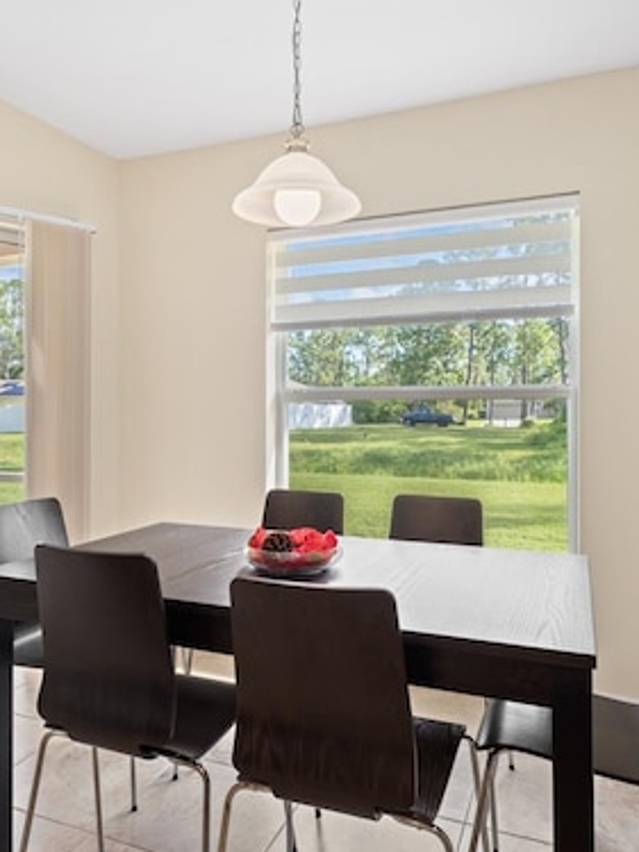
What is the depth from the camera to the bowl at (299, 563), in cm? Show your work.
Opposite edges: (244, 555), (342, 555)
True span across the view ≈ 26.5 cm
Span in pixels = 342 - 244 = 98 px
Focal length ≈ 710 px
Distance = focal length * true span / span in pixels = 710 * 26.5 / 98 = 192.0 cm
